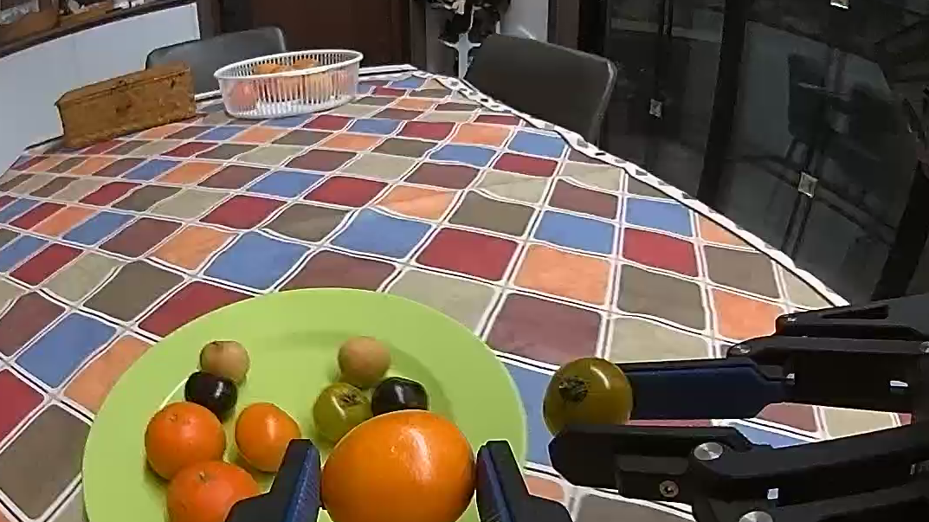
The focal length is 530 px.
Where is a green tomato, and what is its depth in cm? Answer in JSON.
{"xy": [343, 405], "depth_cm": 24.7}
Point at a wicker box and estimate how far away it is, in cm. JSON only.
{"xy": [155, 97], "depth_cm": 81.8}
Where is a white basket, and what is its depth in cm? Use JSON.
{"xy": [314, 89], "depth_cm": 83.0}
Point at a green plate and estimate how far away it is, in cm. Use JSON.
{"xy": [295, 331], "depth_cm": 32.1}
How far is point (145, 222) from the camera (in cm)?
50.0
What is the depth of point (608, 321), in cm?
34.0
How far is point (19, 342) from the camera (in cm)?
34.3
